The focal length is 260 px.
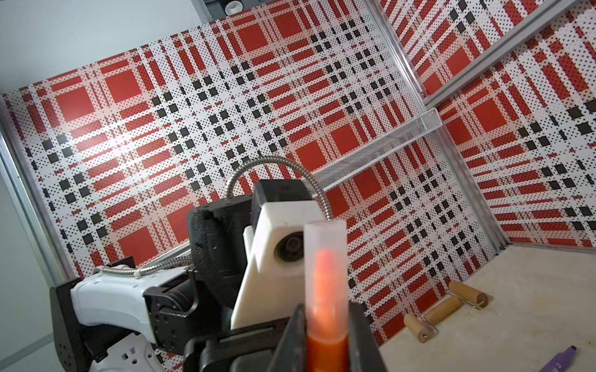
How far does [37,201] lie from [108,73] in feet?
1.060

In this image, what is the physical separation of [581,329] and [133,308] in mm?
630

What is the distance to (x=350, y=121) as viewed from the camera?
2.486ft

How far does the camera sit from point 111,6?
0.756 meters

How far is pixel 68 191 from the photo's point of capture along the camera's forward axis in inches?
26.90

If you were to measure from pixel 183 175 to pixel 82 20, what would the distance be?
470mm

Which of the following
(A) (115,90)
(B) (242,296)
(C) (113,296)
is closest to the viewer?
(B) (242,296)

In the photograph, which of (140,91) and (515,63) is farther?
(140,91)

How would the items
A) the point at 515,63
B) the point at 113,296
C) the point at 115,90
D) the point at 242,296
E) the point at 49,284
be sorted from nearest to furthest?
the point at 242,296, the point at 113,296, the point at 515,63, the point at 49,284, the point at 115,90

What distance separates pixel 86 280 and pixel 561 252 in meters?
0.889

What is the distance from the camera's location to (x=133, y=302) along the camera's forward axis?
1.058 ft

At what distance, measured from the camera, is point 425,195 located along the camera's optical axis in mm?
754

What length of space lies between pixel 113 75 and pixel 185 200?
0.351m

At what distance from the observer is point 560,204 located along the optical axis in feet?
1.784

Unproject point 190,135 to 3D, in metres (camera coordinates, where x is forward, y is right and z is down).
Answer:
(0.718, -0.275, -0.126)

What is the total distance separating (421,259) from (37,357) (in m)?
0.932

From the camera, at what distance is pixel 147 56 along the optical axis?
2.395 ft

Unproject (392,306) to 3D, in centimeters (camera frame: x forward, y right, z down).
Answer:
(71.1, 26.8, 31.2)

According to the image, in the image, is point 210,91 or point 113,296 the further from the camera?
point 210,91

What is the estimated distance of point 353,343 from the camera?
77mm

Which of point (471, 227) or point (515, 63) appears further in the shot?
point (471, 227)

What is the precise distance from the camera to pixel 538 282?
1.638 feet

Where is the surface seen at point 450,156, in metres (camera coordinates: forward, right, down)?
(0.755, 0.476, -0.087)
